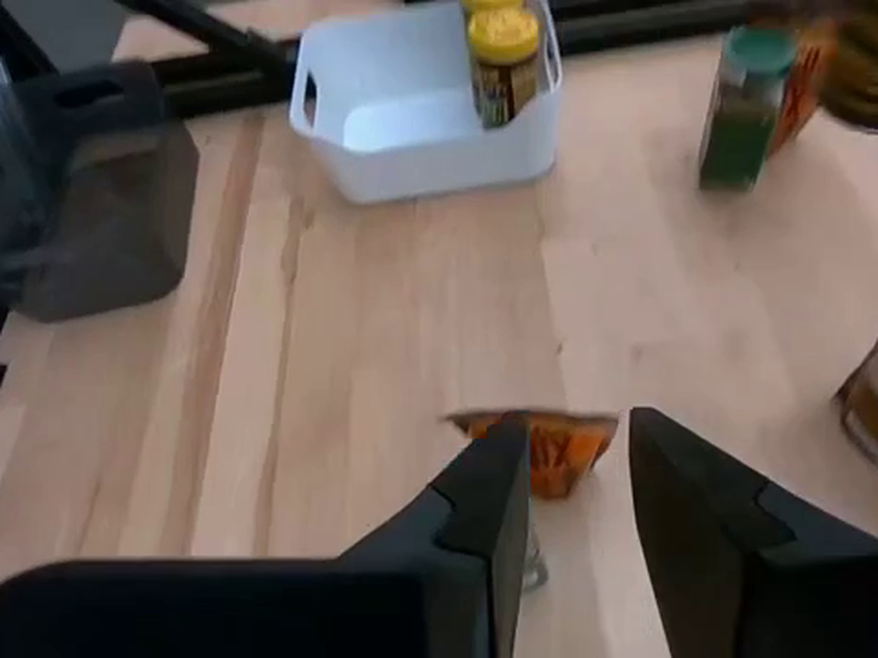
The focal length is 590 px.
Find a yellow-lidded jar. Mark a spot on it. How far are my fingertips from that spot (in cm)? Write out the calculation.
Where the fingertips would meet: at (575, 431), depth ≈ 10.9 cm
Yellow-lidded jar: at (505, 28), depth ≈ 39.3 cm
Ahead = object depth − fingertip depth = 39.3 − 10.9 = 28.4 cm
Right of the fingertips ≈ -1.9 cm
Down from the fingertips ≈ -22.0 cm
Straight-line distance = √(ahead² + right² + down²) = √(28.4² + (-1.9)² + (-22.0)²) = 36.0 cm
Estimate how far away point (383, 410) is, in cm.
38.5
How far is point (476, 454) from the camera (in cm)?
8.5
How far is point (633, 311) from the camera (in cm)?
40.4
